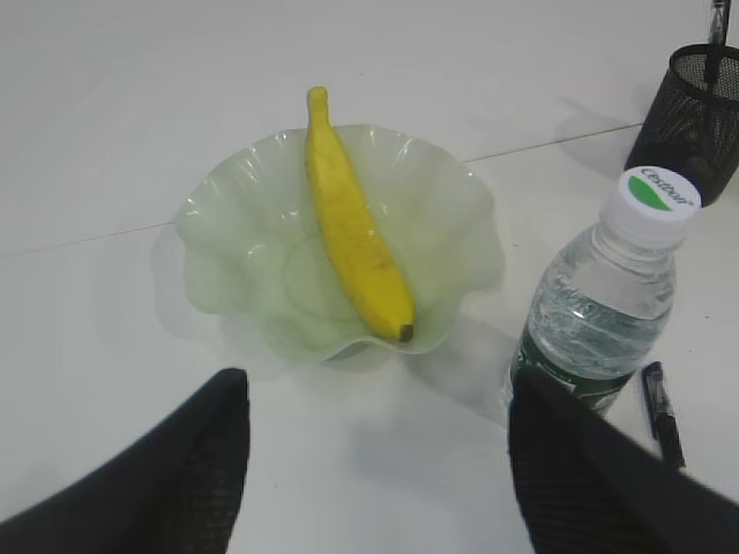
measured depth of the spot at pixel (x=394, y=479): 12.6 inches
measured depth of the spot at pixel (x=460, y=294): 14.0 inches
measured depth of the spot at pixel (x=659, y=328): 10.2 inches
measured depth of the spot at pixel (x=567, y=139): 20.9 inches
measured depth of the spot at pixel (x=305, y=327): 15.1 inches
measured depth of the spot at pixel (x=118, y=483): 3.0 inches
